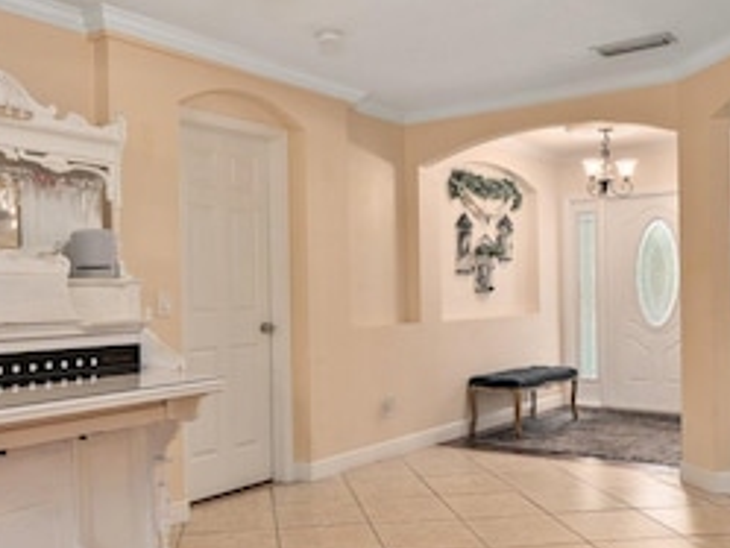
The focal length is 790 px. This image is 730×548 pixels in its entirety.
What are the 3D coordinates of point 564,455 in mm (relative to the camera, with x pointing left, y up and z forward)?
(-1384, -1277, 5577)

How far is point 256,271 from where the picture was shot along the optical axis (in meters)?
4.81

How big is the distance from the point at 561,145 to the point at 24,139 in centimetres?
553

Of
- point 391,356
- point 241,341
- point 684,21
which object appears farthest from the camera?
point 391,356

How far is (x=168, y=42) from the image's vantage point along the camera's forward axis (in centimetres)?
391

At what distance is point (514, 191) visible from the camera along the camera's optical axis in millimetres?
7465

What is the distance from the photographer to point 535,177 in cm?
775

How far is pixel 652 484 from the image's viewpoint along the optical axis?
187 inches

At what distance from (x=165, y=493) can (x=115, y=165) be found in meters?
1.40

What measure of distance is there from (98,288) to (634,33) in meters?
2.96

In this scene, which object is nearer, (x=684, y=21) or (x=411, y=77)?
(x=684, y=21)

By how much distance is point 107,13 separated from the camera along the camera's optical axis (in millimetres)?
3613

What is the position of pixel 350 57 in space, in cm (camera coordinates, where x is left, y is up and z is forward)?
(9, 121, 445)

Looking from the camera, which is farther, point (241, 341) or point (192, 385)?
point (241, 341)

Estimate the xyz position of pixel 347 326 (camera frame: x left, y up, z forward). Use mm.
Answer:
(126, -349, 5176)

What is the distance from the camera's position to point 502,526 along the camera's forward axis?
3960 millimetres

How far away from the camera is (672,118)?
4.82 metres

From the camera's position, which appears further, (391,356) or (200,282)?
(391,356)

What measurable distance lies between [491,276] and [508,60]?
277cm

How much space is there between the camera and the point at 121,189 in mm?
3656

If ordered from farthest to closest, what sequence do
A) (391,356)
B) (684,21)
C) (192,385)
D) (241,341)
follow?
(391,356) > (241,341) > (684,21) > (192,385)

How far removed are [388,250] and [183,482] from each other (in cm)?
243

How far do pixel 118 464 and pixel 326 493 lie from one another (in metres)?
1.71
